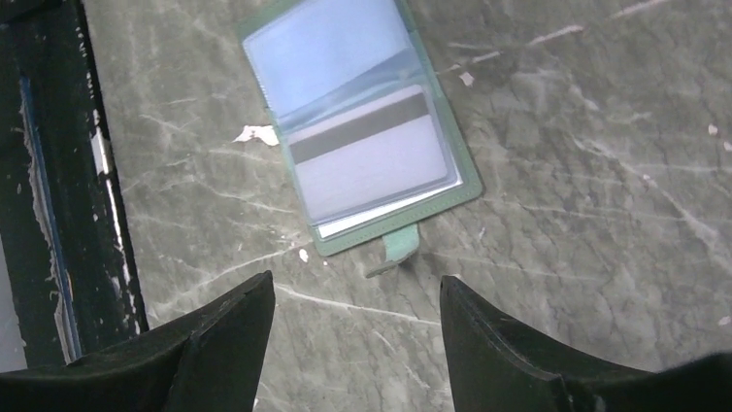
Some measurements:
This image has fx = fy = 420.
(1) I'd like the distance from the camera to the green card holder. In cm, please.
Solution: Around 24.7 cm.
